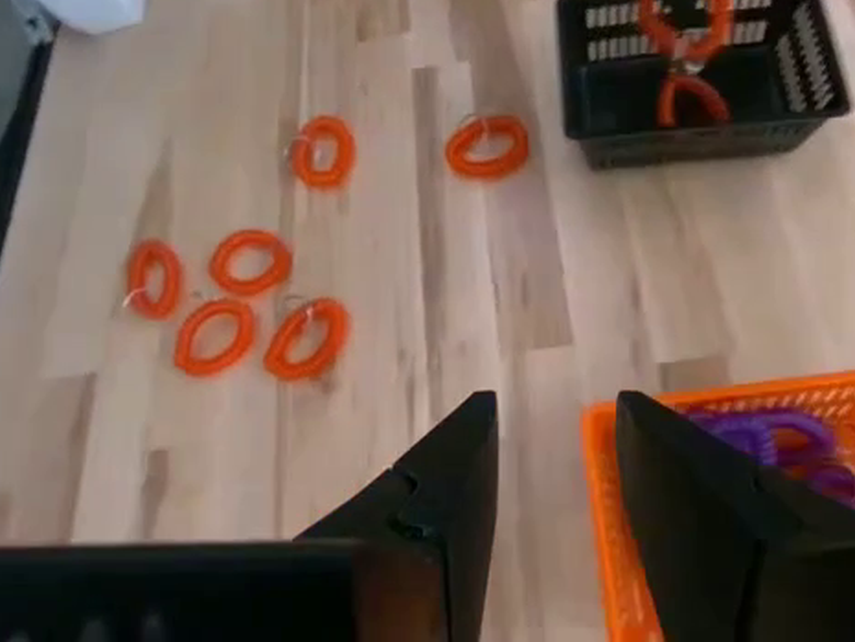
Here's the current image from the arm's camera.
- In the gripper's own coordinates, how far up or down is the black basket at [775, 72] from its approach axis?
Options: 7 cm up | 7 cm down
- 7 cm up
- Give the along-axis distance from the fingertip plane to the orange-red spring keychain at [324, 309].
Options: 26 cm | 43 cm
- 26 cm
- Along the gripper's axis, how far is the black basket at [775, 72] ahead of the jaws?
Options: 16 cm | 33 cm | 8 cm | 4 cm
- 33 cm
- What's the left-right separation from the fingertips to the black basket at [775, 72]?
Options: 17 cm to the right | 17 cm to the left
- 17 cm to the right
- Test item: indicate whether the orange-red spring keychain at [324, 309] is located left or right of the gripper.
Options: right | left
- left
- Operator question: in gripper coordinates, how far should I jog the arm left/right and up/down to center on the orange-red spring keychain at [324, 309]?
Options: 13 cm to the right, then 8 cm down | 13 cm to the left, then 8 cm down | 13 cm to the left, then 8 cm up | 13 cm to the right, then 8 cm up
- 13 cm to the left, then 8 cm down
